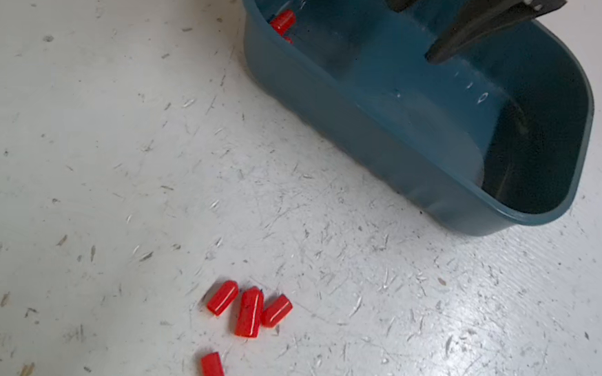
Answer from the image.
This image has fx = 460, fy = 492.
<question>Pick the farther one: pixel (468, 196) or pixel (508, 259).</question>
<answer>pixel (508, 259)</answer>
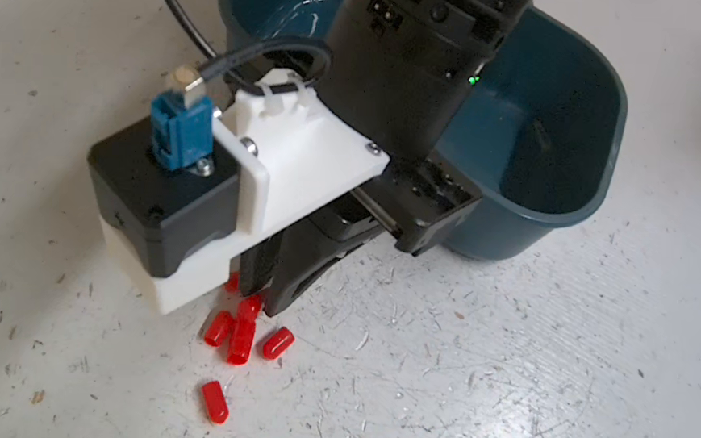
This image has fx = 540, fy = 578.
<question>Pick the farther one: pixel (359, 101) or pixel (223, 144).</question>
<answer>pixel (359, 101)</answer>
